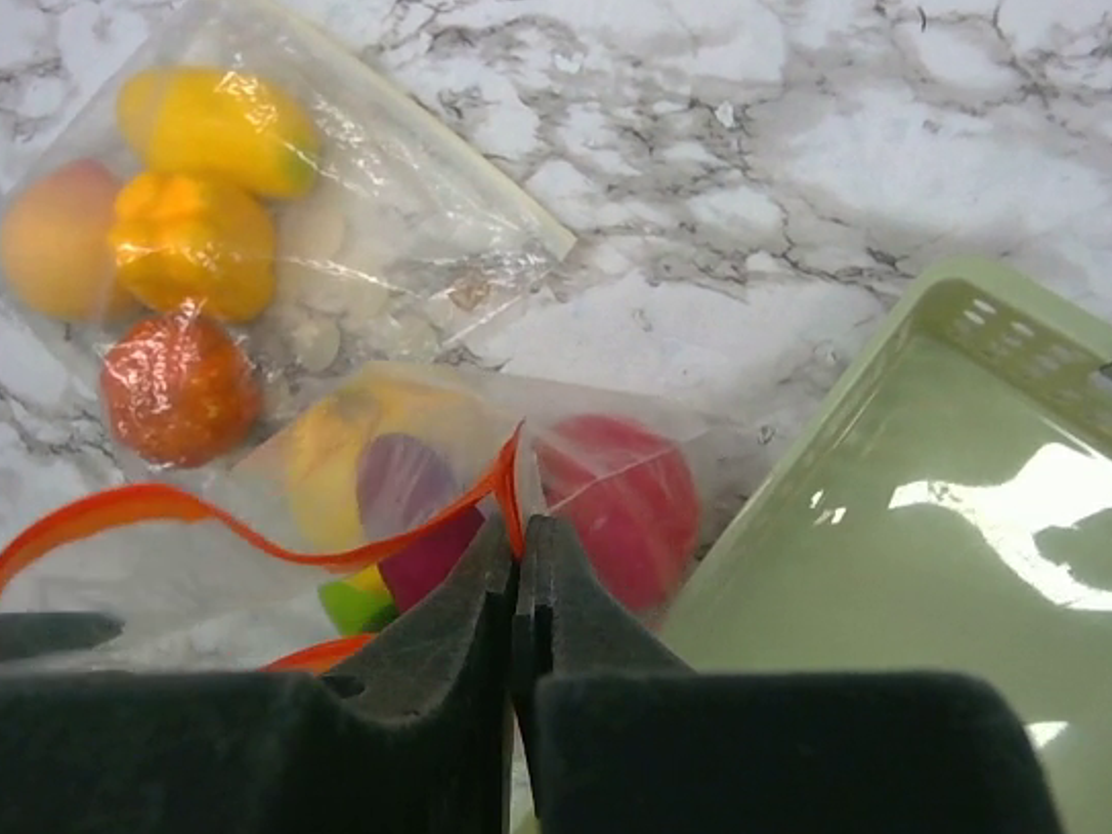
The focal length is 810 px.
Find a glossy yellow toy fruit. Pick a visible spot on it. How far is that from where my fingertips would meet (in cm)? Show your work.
Where the fingertips would meet: at (525, 529), depth ≈ 14.9 cm
Glossy yellow toy fruit: at (193, 119), depth ≈ 39.7 cm
Ahead = object depth - fingertip depth = 39.7 - 14.9 = 24.8 cm
Right of the fingertips ≈ -17.7 cm
Down from the fingertips ≈ -17.2 cm
Distance = √(ahead² + right² + down²) = √(24.8² + (-17.7)² + (-17.2)²) = 35.0 cm
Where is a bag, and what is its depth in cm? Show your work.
Location: (252, 222)
Opposite edges: (103, 403), (408, 97)
Span in pixels = √((408 - 103)² + (403 - 97)²) = 432 px
Real span ≈ 21.9 cm
Distance from the camera = focal length × real span / span in pixels = 810 × 21.9 / 432 = 41.1 cm
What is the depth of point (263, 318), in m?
0.451
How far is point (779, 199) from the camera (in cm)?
36.9
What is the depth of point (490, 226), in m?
0.411
